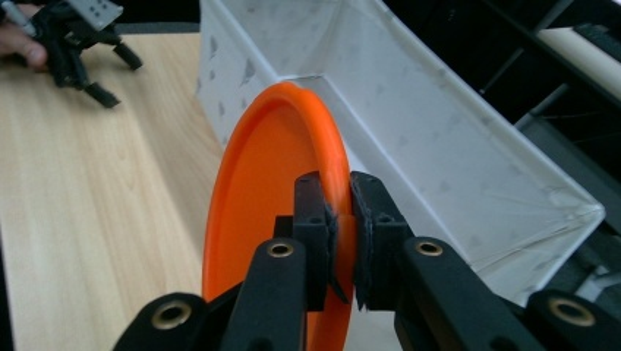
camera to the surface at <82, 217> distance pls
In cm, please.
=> 36 centimeters.
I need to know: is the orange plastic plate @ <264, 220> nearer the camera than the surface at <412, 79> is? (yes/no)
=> Yes.
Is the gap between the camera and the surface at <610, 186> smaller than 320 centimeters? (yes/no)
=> Yes.
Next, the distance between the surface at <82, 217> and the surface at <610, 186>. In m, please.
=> 1.83 meters.
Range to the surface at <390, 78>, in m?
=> 0.52 meters.
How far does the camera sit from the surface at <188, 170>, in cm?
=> 43 centimeters.
